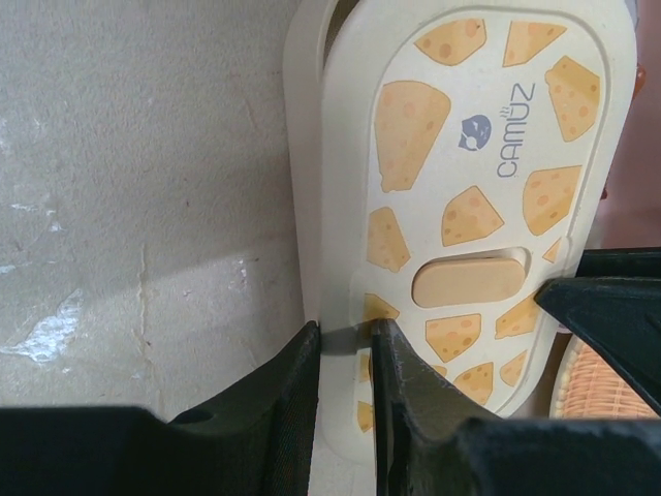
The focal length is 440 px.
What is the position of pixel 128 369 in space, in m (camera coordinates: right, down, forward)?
(-0.077, 0.047, 0.179)

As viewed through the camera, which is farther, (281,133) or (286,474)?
(281,133)

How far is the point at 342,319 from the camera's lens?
0.465 feet

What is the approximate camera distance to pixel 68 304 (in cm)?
16.4

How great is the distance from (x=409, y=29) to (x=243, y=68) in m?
0.074

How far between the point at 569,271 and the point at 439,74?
94mm

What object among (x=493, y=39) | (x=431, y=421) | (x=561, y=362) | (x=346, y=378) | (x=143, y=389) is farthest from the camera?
(x=561, y=362)

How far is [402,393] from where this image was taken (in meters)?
0.085

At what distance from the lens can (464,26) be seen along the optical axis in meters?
0.108

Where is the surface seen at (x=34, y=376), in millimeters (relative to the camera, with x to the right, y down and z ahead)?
(-104, 45, 167)

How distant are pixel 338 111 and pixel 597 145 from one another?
0.085 metres

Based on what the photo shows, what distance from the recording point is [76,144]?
5.87 inches

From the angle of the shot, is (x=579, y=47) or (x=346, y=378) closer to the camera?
(x=579, y=47)

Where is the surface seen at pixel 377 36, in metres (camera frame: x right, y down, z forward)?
(0.011, -0.051, 0.106)

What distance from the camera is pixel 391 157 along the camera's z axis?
12.0 cm

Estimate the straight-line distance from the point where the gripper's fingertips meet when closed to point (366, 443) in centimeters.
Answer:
5.6

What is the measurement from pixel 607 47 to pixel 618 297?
0.080m

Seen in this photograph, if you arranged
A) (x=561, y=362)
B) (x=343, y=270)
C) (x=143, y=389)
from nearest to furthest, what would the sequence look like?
(x=343, y=270) → (x=143, y=389) → (x=561, y=362)

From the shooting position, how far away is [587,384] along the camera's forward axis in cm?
31.0

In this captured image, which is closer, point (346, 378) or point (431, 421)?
point (431, 421)

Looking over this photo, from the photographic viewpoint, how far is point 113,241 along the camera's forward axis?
16.2cm

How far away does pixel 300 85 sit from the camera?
12.8cm

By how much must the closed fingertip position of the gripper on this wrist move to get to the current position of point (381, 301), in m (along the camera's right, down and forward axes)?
(0.009, -0.008, -0.006)

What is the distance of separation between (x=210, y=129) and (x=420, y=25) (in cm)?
8.7

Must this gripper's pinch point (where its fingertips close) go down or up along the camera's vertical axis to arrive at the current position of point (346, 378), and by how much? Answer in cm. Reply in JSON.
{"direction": "down", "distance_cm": 2.0}

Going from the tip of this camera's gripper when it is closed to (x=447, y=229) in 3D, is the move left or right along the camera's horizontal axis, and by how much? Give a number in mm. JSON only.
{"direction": "right", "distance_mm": 28}

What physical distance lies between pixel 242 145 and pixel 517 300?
0.386ft
